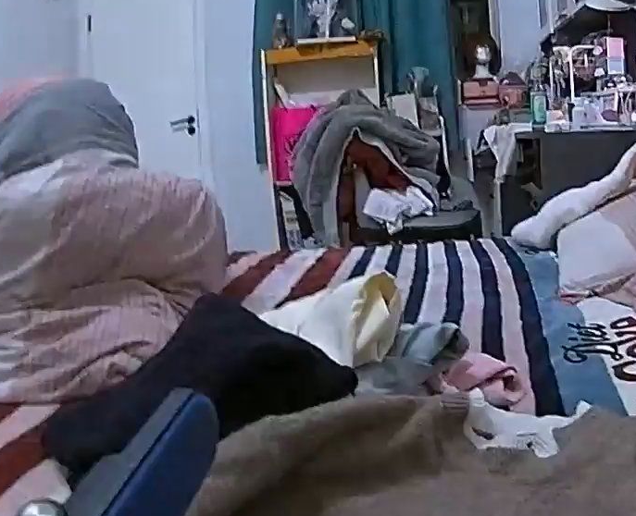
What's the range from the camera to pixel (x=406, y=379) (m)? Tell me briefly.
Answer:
Along the camera's viewing axis, pixel (x=406, y=379) is 0.56m out.
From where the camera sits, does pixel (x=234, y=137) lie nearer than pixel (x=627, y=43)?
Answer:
No.
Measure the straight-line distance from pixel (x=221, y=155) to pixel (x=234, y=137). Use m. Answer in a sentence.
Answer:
The direct distance between pixel (x=221, y=155) and pixel (x=234, y=137) works out to 0.14m.
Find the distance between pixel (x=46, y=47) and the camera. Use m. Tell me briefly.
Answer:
The camera is separated from pixel (x=46, y=47) by 3.09m.
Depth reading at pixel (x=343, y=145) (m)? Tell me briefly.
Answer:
The photo places pixel (x=343, y=145) at a depth of 2.13m.
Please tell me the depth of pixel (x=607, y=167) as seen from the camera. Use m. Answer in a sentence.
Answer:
Seen from the camera, pixel (x=607, y=167) lies at a depth of 1.44m.
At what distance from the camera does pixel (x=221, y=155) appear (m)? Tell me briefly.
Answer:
The distance from the camera to pixel (x=221, y=155) is 3.33m.
